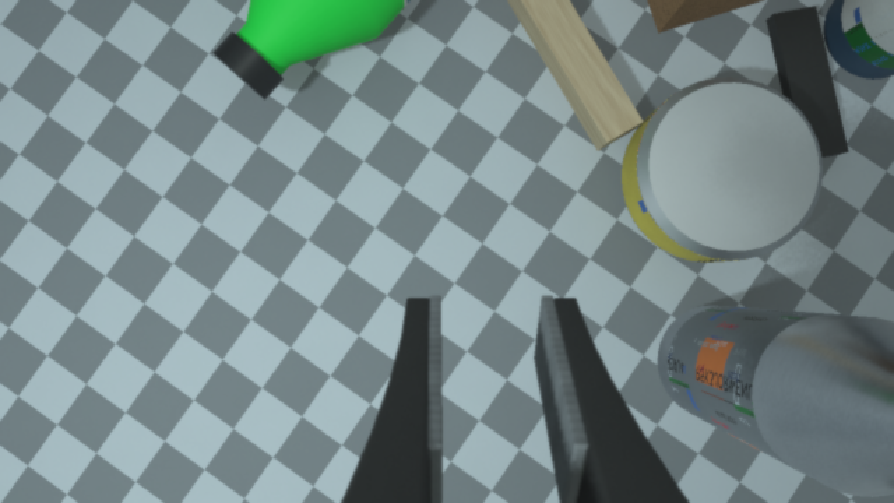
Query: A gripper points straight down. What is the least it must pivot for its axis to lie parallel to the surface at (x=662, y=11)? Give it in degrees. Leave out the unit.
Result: 0
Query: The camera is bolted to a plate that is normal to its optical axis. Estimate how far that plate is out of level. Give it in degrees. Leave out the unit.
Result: 3
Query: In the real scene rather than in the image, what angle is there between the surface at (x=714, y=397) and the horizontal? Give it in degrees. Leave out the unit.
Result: 90
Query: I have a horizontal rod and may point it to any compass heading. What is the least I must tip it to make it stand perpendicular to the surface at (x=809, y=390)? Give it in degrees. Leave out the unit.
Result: 25
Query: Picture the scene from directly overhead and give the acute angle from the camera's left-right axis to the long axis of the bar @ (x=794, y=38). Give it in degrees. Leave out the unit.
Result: 79
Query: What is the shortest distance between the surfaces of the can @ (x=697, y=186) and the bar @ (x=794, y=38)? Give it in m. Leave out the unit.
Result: 0.007
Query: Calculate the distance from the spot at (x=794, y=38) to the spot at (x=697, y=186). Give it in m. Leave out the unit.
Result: 0.104
